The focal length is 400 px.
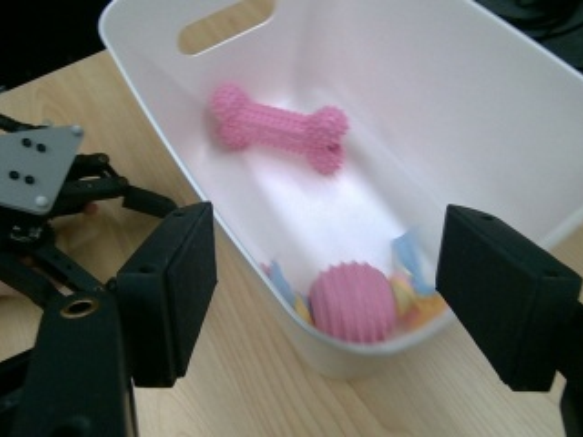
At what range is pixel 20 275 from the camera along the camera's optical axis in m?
0.236

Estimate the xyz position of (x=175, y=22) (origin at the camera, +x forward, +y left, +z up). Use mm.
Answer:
(271, 79, 135)

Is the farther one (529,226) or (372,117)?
(372,117)

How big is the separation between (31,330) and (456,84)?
0.349 meters

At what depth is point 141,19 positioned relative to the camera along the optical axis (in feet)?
0.837

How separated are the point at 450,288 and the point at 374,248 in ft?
0.700

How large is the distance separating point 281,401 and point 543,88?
243 millimetres

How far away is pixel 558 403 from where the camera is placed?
252 millimetres

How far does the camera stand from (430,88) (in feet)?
0.899

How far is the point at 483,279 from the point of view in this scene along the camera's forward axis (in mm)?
82

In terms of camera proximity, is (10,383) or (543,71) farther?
(10,383)

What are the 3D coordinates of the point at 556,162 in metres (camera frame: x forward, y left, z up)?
(0.214, -0.145, 0.030)

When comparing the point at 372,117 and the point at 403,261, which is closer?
the point at 403,261

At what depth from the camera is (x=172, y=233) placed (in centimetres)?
8.4

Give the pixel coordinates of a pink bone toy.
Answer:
[279,124]

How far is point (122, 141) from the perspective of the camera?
0.379 m

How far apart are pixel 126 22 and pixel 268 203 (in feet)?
0.528

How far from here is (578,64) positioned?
4.053 feet

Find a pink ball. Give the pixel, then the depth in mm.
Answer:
[350,303], 249 mm
